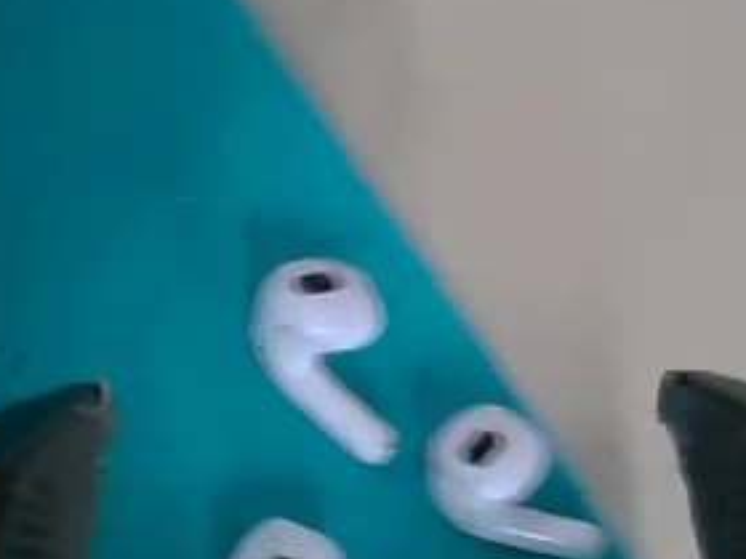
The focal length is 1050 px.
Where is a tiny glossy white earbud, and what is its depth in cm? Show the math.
Pixel: (491, 459)
Edges: (455, 415), (541, 553)
Span in the image = sqrt((541 - 455)**2 + (553 - 415)**2) = 163 px
True span ~ 2.8 cm
Distance from the camera = focal length * true span / span in the image = 1050 * 2.8 / 163 = 18.0 cm
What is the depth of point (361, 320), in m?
0.166
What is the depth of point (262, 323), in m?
0.168
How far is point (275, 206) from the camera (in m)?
0.176
